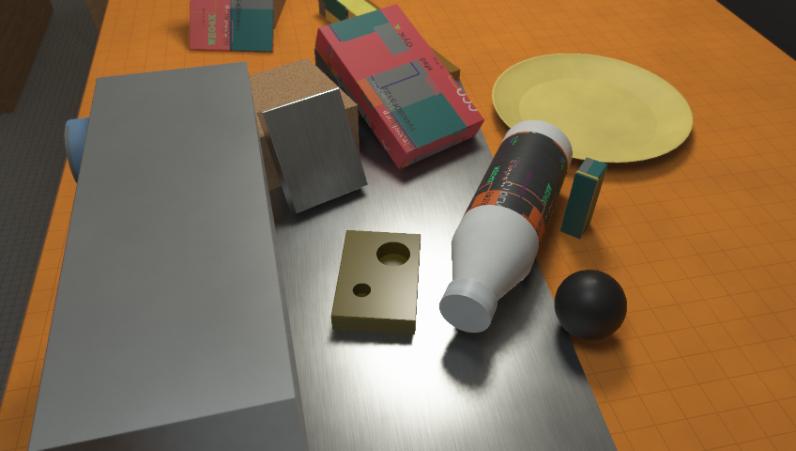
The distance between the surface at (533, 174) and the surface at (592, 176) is 3.7 cm.
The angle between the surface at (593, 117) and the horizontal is 0°.
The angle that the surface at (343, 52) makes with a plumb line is 67°.
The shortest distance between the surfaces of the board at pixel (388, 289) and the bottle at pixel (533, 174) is 1.5 cm.
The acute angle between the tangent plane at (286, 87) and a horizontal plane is 0°.
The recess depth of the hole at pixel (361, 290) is 1.0 cm.
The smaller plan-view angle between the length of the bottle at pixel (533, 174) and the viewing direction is 23°.
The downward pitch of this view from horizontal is 44°.
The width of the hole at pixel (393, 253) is 2.1 cm.
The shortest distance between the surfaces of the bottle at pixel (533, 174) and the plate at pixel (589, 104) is 2.1 cm.
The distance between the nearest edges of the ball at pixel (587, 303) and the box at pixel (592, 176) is 5.6 cm.
